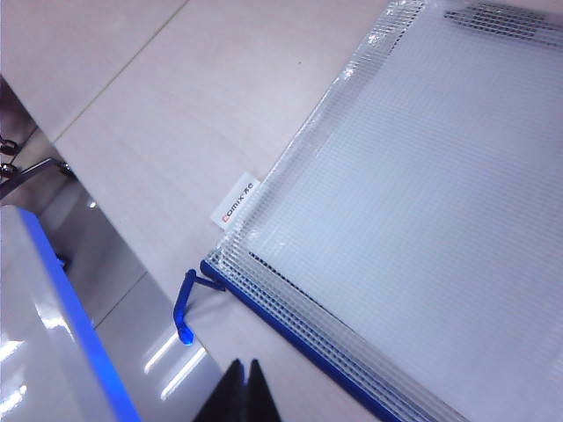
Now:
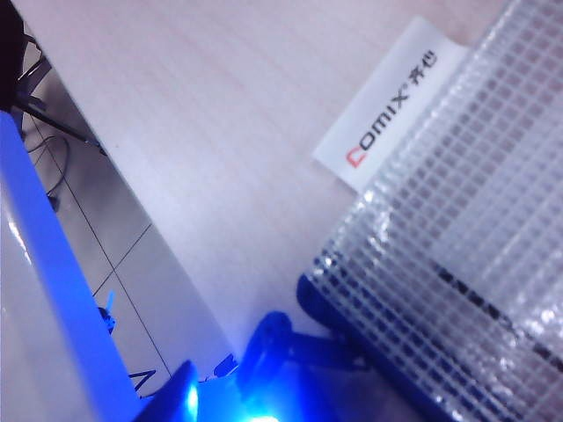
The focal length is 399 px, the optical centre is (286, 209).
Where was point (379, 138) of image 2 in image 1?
[233, 211]
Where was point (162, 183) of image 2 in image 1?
[141, 236]
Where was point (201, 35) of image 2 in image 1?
[165, 173]
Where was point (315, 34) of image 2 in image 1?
[213, 175]
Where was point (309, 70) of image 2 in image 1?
[210, 188]
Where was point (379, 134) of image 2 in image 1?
[233, 210]
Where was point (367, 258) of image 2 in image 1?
[227, 253]
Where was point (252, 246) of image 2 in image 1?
[184, 258]
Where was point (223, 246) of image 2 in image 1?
[170, 260]
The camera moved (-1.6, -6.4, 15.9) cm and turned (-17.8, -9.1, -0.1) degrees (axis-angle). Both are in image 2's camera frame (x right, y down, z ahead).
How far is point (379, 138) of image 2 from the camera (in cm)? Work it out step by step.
Same point in image 1: (233, 211)
Lens distortion: small
Without the rotation = (233, 211) rotated by (17.8, 9.1, 0.1) degrees = (296, 83)
Parallax in x = 296 − 379 = -83 px
Pixels from centre = 296 − 286 = 10 px
Depth = (focal length × move right − pixels from centre × move ahead) ÷ parallax = (399 × (-1.6) − 10 × 15.9) ÷ (-83) = (-638.4 − 159) ÷ (-83) = -797.4 ÷ (-83) = 9.6 cm
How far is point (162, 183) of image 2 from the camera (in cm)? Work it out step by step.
Same point in image 1: (141, 236)
Lens distortion: small
Without the rotation = (141, 236) rotated by (17.8, 9.1, 0.1) degrees = (207, 111)
Parallax in y = 111 − 183 = -72 px
Pixels from centre = 111 − 209 = -98 px
Depth = (focal length × move down − pixels from centre × move ahead) ÷ parallax = (399 × (-6.4) − (-98) × 15.9) ÷ (-72) = (-2553.6 − (-1558.2)) ÷ (-72) = -995.4 ÷ (-72) = 13.8 cm
